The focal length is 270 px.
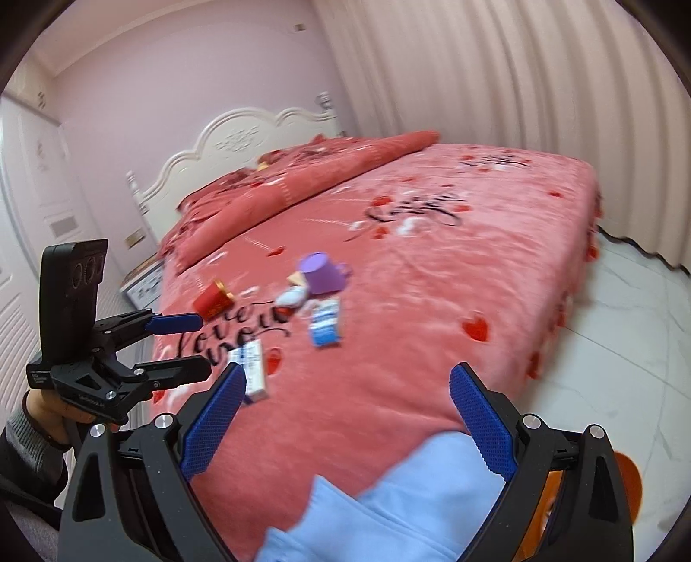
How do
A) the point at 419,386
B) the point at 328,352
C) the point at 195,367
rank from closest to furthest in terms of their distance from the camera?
the point at 195,367
the point at 419,386
the point at 328,352

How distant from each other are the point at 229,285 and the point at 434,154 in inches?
47.27

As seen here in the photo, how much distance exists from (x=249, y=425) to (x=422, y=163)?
3.978 feet

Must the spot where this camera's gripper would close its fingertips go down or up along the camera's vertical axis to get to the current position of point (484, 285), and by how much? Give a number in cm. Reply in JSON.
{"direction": "up", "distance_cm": 4.9}

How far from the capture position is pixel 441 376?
294 millimetres

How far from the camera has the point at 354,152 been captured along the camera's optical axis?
119.1cm

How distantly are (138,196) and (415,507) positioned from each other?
90.12 inches

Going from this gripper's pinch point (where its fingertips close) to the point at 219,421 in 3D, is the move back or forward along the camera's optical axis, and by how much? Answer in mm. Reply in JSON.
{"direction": "back", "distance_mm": 43}

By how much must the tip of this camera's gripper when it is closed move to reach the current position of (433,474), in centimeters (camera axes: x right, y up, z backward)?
(8.4, -13.7, -7.3)

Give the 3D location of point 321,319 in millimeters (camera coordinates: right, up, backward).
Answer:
(-32, -36, -370)

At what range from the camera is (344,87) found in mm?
2027

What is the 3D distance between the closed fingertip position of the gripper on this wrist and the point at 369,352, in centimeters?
21.5

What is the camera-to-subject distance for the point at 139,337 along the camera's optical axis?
0.617 feet

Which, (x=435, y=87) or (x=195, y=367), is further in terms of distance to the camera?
(x=435, y=87)

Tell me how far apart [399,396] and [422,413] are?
35 millimetres

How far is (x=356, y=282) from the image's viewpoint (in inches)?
18.71

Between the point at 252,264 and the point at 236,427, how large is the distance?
1.619 feet

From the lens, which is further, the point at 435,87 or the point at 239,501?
the point at 435,87

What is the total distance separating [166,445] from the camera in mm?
58

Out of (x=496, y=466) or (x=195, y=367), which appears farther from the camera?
(x=195, y=367)

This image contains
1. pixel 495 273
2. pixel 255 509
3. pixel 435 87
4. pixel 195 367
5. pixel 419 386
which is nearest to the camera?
pixel 195 367

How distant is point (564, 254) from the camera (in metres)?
0.413

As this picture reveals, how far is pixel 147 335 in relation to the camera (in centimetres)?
19.8

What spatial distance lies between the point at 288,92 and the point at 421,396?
8.180ft

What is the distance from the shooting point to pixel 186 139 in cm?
154.0

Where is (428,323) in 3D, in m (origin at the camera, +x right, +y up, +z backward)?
(0.114, -0.041, -0.351)

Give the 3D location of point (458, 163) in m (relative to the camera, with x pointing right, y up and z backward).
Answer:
(0.486, 0.555, -0.967)
